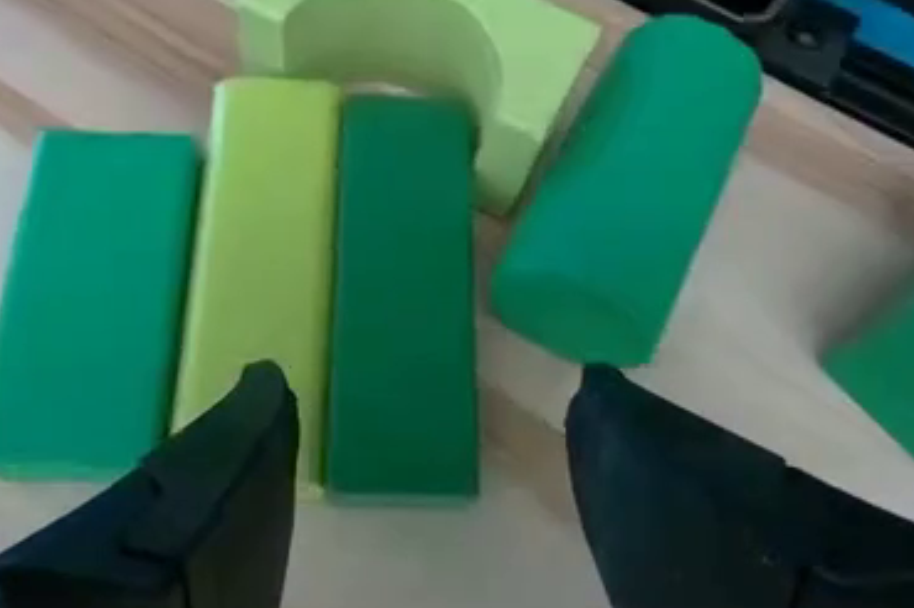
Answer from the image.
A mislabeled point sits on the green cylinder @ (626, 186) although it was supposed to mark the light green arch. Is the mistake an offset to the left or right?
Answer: right
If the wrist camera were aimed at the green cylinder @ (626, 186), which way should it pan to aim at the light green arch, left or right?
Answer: left
